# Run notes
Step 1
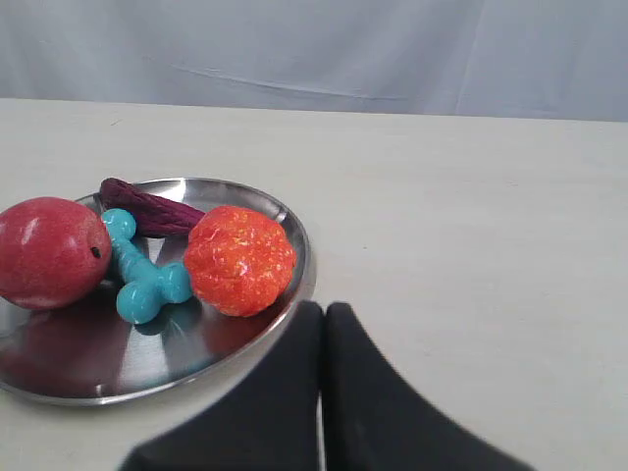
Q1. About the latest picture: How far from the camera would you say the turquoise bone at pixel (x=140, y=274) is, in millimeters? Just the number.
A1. 363

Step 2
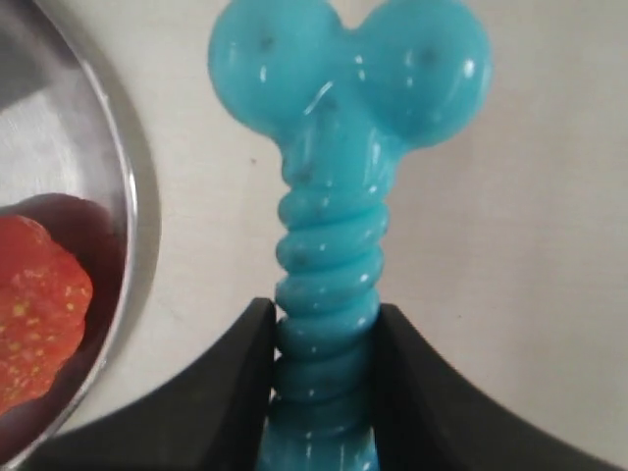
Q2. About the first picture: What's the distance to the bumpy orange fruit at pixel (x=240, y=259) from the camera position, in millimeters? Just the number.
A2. 334

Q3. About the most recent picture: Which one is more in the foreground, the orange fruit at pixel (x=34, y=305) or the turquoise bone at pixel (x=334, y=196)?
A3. turquoise bone

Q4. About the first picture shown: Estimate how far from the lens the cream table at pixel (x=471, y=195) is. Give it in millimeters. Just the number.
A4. 497

